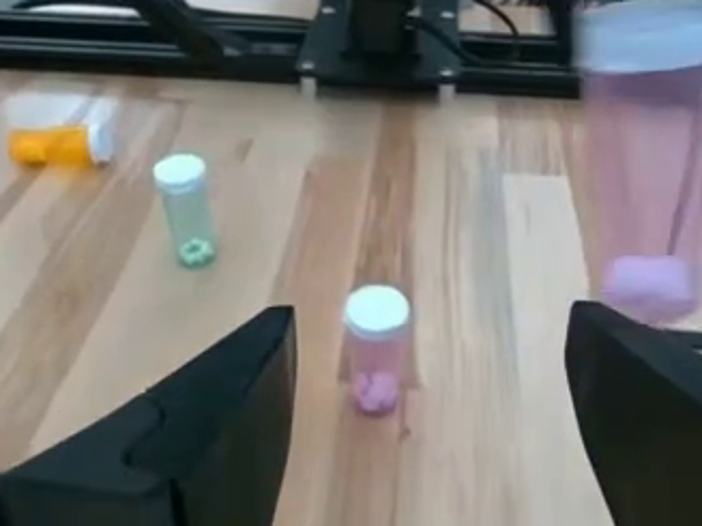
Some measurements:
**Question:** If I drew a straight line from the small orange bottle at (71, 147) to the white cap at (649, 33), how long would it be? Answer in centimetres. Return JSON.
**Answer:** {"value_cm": 42.7}

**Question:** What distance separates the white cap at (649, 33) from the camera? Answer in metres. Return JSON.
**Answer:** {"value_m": 0.116}

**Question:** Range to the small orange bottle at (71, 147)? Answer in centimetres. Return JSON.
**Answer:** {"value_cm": 46.4}

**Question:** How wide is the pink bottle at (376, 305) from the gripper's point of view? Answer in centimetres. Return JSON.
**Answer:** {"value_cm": 2.6}

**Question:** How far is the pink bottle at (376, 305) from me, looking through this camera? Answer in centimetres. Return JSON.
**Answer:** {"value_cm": 28.9}

